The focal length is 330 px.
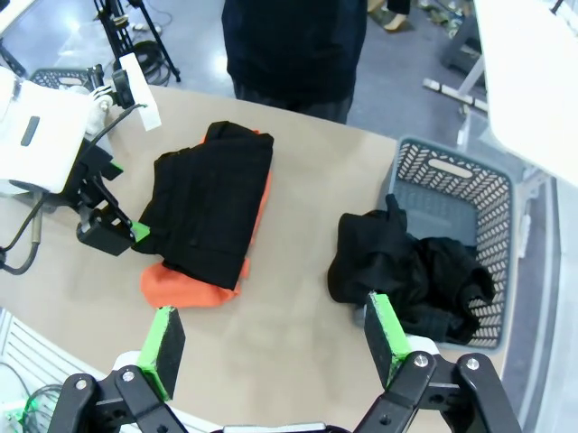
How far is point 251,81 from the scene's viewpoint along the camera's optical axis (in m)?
0.766

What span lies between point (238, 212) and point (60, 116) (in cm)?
32.5

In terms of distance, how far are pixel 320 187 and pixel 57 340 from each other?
57.9 centimetres

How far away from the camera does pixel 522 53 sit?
80.0 centimetres

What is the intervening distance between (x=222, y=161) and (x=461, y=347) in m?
0.445

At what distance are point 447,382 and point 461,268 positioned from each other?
40.4cm

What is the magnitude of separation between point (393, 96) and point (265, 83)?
1329 millimetres

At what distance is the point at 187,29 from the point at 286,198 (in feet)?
6.759

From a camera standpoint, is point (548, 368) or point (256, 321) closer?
point (256, 321)

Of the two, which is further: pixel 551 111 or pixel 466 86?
pixel 466 86

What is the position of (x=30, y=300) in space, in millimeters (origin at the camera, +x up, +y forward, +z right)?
(-151, 502, -519)

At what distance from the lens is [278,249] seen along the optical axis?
549 millimetres

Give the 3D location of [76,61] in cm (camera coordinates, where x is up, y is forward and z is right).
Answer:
(114.6, 174.4, -147.8)

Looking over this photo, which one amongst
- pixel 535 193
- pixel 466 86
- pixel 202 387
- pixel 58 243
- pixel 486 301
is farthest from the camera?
pixel 466 86

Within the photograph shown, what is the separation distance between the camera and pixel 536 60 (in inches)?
31.43

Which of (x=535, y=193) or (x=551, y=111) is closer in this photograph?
(x=551, y=111)

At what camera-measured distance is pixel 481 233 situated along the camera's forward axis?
21.14 inches

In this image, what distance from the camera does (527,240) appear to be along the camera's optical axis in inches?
58.95

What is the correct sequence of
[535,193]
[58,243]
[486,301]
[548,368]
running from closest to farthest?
[486,301] → [58,243] → [548,368] → [535,193]

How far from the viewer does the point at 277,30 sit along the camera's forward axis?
595mm

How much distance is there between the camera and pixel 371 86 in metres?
1.823

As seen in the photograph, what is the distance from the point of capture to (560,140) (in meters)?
0.677

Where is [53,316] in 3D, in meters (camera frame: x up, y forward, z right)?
(-0.172, 0.496, -0.446)
